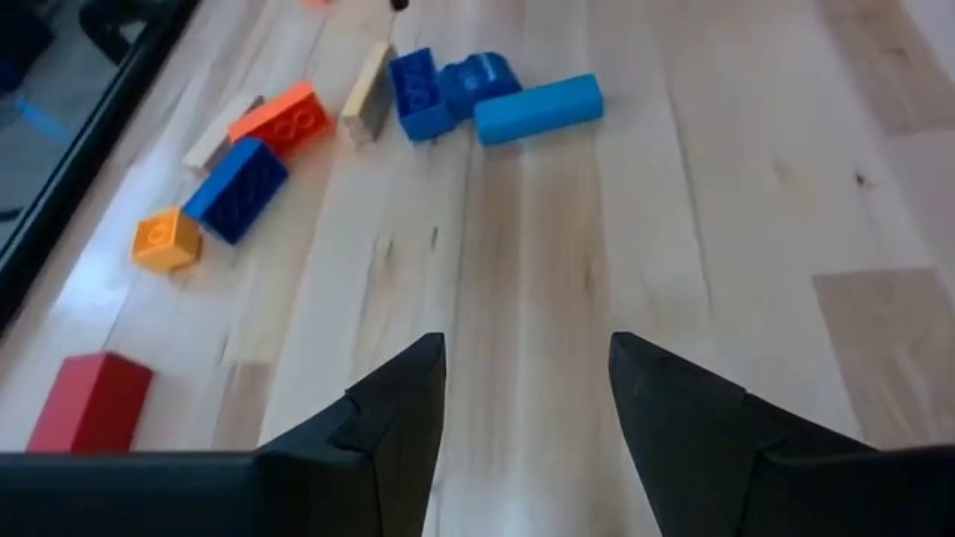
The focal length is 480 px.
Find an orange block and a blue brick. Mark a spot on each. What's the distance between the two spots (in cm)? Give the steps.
Orange block: at (290, 120), depth: about 33.2 cm
Blue brick: at (233, 194), depth: about 30.4 cm
Offset in the image plane: about 6.1 cm
Depth offset = 33.2 - 30.4 = 2.8 cm
Straight-line distance = sqrt(offset in the image plane^2 + depth offset^2) = sqrt(6.1^2 + 2.8^2) = 6.7 cm
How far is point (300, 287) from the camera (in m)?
0.282
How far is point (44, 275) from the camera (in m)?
0.347
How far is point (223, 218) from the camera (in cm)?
30.2
